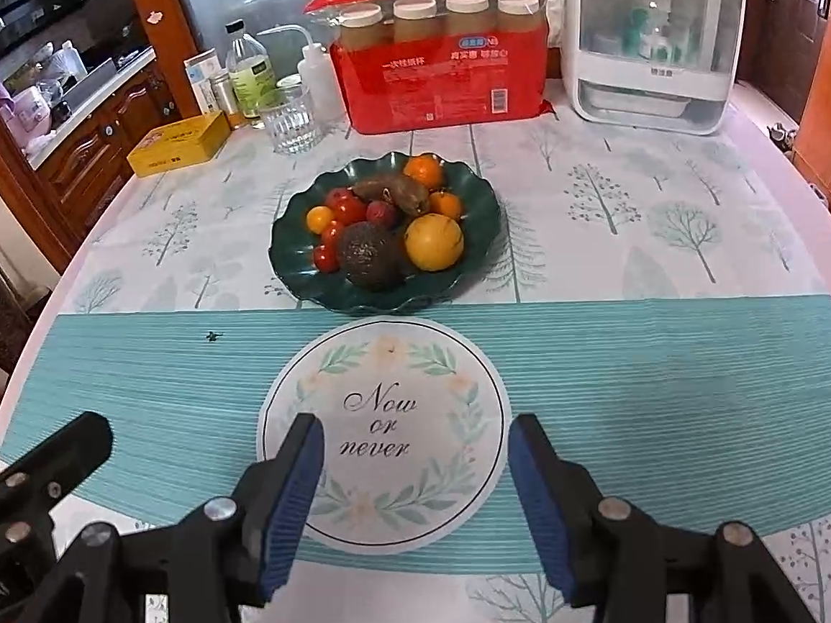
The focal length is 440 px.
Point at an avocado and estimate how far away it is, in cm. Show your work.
Position in the image: (368, 250)
Edges: (368, 289), (370, 223)
Apparent span = √((370 − 368)² + (289 − 223)²) = 66 px
Physical span ≈ 5.9 cm
Distance from the camera = focal length × physical span / apparent span = 440 × 5.9 / 66 = 39.3 cm
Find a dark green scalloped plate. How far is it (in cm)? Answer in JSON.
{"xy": [291, 244], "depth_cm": 45.6}
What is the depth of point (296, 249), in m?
0.453
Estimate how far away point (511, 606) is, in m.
0.237
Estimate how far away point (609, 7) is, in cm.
43.0
